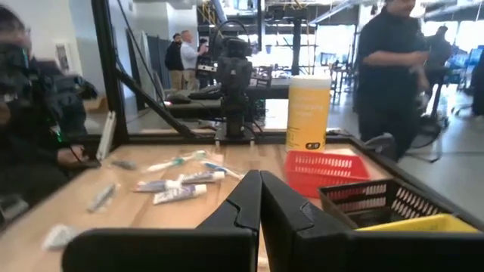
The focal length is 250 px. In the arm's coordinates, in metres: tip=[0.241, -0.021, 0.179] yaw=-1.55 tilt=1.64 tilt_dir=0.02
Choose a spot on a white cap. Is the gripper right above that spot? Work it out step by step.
White cap: pixel (200, 188)
Spot straight below the gripper: below the image
Error right in the image ≈ -0.093 m
Error up in the image ≈ 0.328 m
Image right, in the arm's axes = (cos(yaw), sin(yaw)) = (cos(-1.55), sin(-1.55)) = (0.021, -1.000)
Image up, in the arm's axes = (-sin(yaw), cos(yaw)) = (1.000, 0.021)
Move = error right × image right + error up × image up = -0.093 × (0.021, -1.000) + 0.328 × (1.000, 0.021) = (0.326, 0.100) m
New position = tip + move = (0.241, -0.021) + (0.326, 0.100) = (0.567, 0.079) m
Distance to move = √(0.326² + 0.100²) = 0.341 m
Lined up (within 0.02 m)? 0.341 ≥ 0.02, so no
